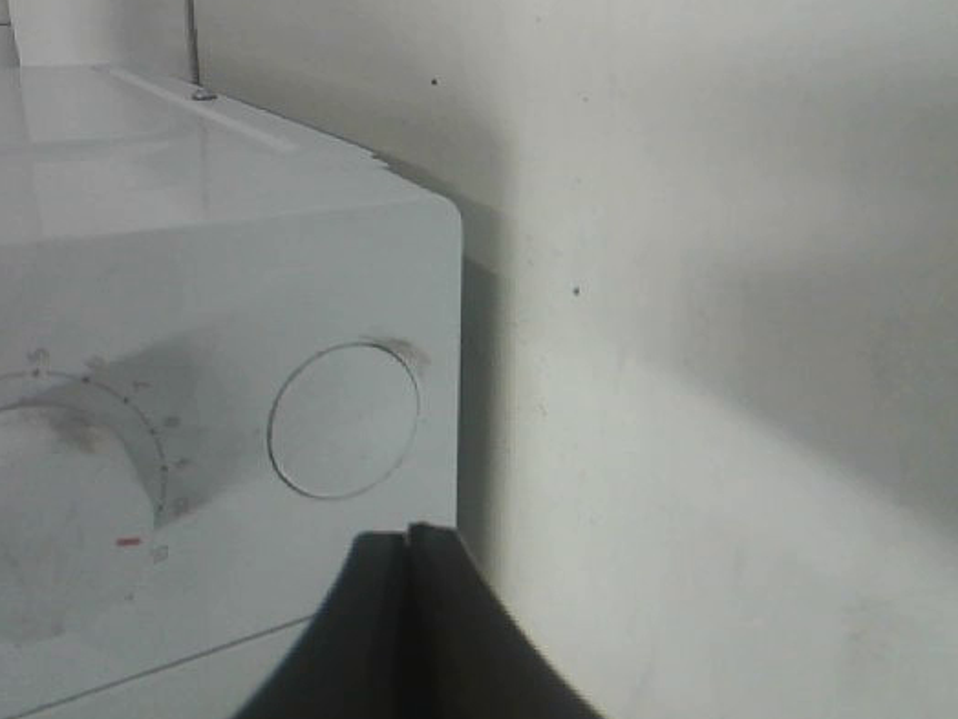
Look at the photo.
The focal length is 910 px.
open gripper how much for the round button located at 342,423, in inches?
1.4 in
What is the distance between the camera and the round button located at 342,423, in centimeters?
19.1 cm
